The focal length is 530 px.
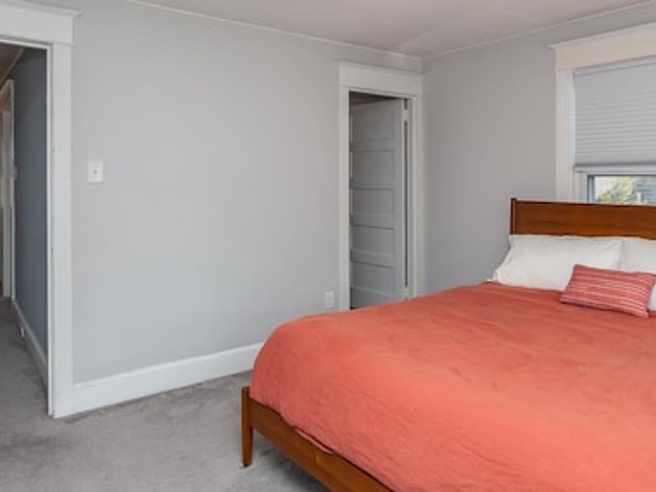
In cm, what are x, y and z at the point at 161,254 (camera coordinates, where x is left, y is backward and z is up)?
(102, -327, -5)

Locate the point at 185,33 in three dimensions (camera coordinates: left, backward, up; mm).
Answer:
(886, -3203, 1323)

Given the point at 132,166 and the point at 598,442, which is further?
the point at 132,166

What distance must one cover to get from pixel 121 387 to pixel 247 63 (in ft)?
7.14

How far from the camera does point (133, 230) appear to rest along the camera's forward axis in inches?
124

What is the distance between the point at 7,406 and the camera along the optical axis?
3.12 m

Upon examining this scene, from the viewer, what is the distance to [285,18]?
3.33 metres

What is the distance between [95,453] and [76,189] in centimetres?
137

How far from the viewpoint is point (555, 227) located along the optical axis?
3.50m

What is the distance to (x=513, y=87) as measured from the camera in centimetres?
379

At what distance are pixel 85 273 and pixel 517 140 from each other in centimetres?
298

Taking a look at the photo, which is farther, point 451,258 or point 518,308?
point 451,258

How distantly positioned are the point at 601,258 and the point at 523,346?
1139mm

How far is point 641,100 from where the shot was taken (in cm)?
319

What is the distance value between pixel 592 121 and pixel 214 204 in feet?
8.23

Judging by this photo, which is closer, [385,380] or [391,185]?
[385,380]

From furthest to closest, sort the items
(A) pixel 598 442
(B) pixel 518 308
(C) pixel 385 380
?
1. (B) pixel 518 308
2. (C) pixel 385 380
3. (A) pixel 598 442

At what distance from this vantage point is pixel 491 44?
389 cm

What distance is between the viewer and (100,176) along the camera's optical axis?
9.81 ft

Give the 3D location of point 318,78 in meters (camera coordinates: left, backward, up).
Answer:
(0.07, -3.85, 1.24)

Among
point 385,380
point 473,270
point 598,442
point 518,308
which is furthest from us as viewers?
point 473,270

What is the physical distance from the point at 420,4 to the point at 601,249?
5.72 ft

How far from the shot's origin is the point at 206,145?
11.1 feet
